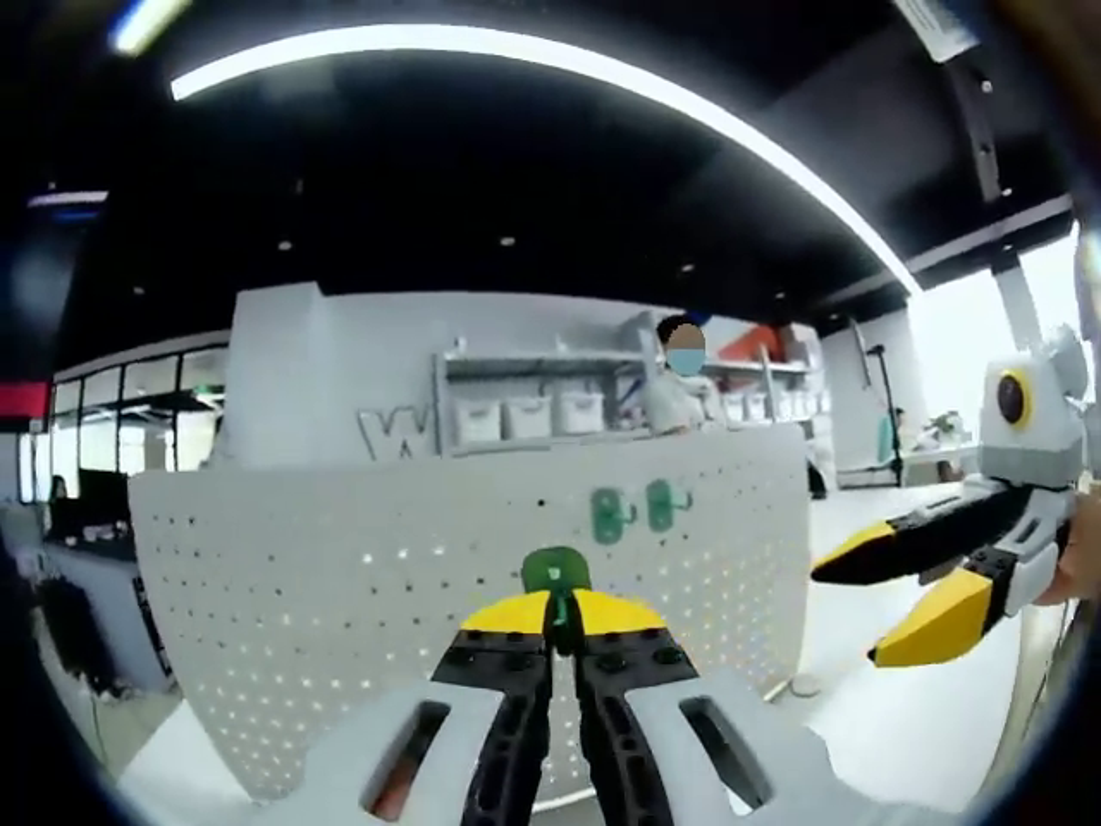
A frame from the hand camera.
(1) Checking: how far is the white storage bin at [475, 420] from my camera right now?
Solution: About 211.4 centimeters
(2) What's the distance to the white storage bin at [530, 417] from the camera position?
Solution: About 225.5 centimeters
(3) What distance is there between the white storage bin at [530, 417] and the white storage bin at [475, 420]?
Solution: About 34.6 centimeters
